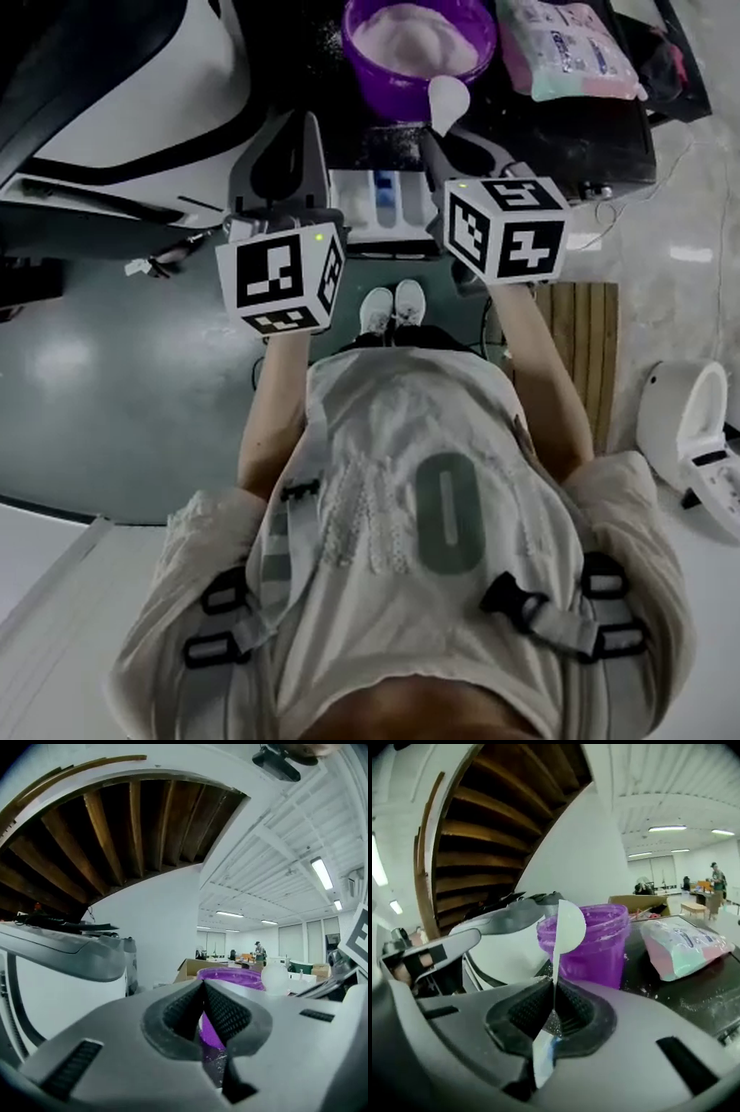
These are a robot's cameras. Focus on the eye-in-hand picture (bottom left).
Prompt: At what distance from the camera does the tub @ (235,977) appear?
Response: Approximately 0.28 m

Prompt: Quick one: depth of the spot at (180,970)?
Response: Approximately 1.06 m

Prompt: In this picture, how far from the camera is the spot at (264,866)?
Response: Approximately 1.54 m

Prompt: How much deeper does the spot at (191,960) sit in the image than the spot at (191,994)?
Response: Approximately 0.94 m

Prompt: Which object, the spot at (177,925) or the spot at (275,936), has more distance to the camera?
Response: The spot at (275,936)

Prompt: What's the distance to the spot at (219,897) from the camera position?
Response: Approximately 3.00 m

